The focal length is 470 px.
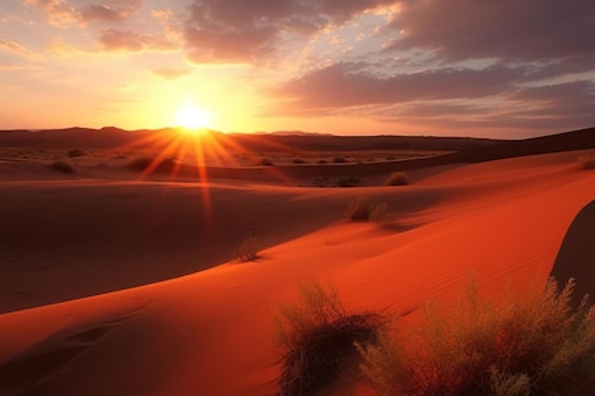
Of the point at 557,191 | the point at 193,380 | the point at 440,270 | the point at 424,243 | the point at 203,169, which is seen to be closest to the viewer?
the point at 193,380

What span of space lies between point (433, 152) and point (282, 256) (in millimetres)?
61052

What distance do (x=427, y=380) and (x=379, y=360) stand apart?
30 cm

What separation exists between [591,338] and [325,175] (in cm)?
3001

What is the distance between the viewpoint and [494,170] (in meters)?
26.6

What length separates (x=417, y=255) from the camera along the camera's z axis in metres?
6.63

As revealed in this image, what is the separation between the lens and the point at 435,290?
469 cm

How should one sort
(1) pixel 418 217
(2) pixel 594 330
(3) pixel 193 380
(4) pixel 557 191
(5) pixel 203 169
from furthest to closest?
(5) pixel 203 169 > (1) pixel 418 217 > (4) pixel 557 191 > (3) pixel 193 380 > (2) pixel 594 330

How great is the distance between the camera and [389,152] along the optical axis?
234ft

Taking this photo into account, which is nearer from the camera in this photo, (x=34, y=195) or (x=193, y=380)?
(x=193, y=380)

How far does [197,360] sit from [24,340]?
79.6 inches

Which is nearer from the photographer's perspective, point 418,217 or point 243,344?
point 243,344

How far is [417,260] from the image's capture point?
6.27 metres

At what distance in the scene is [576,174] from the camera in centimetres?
1626

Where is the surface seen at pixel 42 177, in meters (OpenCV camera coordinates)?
(-11.85, -0.92, 22.86)

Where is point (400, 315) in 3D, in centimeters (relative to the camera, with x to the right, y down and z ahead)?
(97, 111, 428)

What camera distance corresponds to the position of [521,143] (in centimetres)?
3741

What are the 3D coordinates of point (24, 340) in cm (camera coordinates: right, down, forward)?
(-297, 157, 524)

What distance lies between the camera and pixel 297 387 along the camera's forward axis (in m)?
3.49

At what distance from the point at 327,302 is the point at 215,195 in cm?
1439

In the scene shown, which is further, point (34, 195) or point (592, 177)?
point (34, 195)

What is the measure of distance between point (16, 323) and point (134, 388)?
90.1 inches

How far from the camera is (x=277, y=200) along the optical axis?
1802 centimetres
